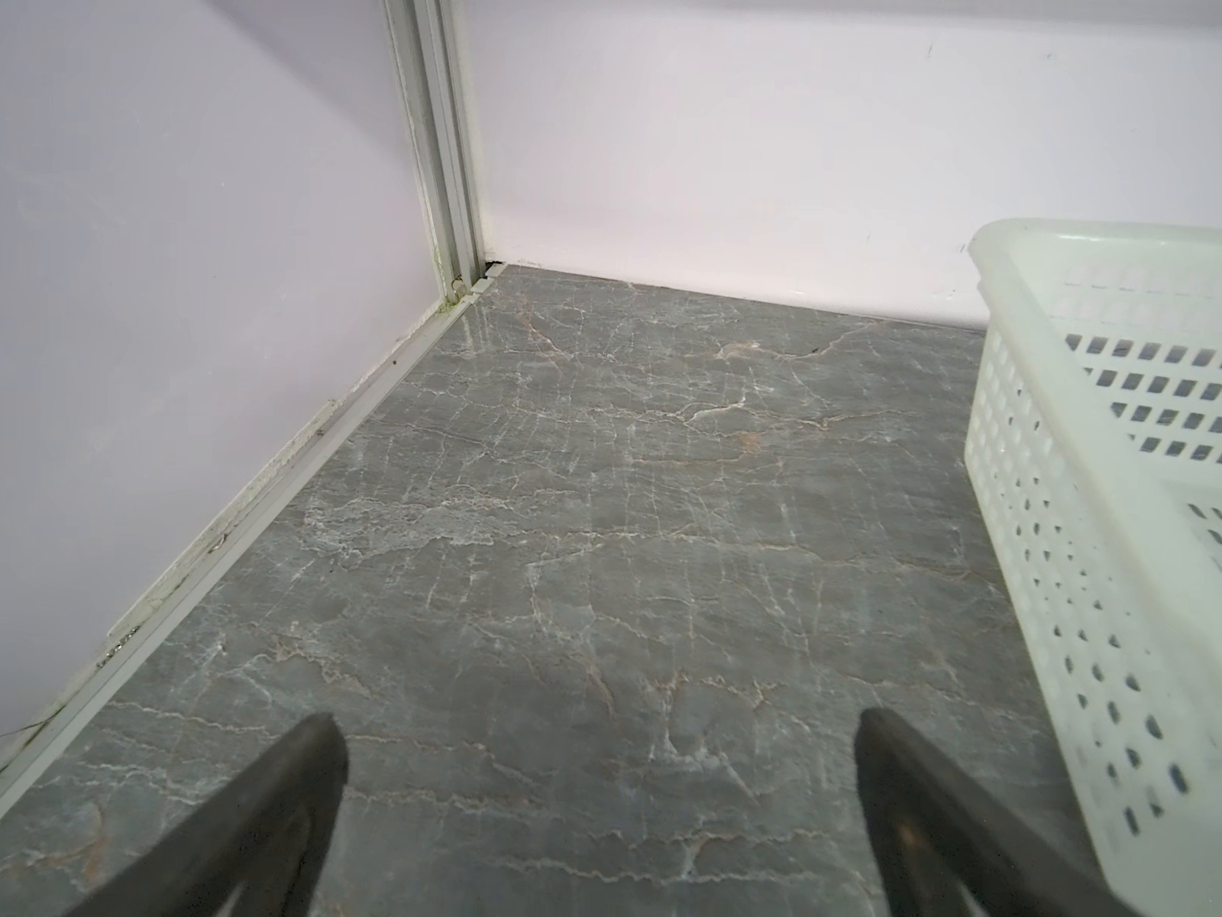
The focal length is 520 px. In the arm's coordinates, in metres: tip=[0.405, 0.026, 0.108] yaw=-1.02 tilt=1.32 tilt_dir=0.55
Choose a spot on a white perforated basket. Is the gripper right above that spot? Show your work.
White perforated basket: pixel (1084, 556)
Where the gripper would land: (584, 886)
Gap right in the image ≈ 0.147 m
Gap up in the image ≈ 0.055 m
Image right, in the arm's axes = (cos(yaw), sin(yaw)) = (cos(-1.02), sin(-1.02)) = (0.523, -0.852)
Image up, in the arm's axes = (-sin(yaw), cos(yaw)) = (0.852, 0.523)
Move = gap right · image right + gap up · image up = 0.147 · (0.523, -0.852) + 0.055 · (0.852, 0.523) = (0.124, -0.096) m
Target = tip + move = (0.405, 0.026) + (0.124, -0.096) = (0.529, -0.070) m
Distance to move = √(0.124² + (-0.096)²) = 0.157 m
Lined up (within 0.02 m)? 0.157 ≥ 0.02, so no
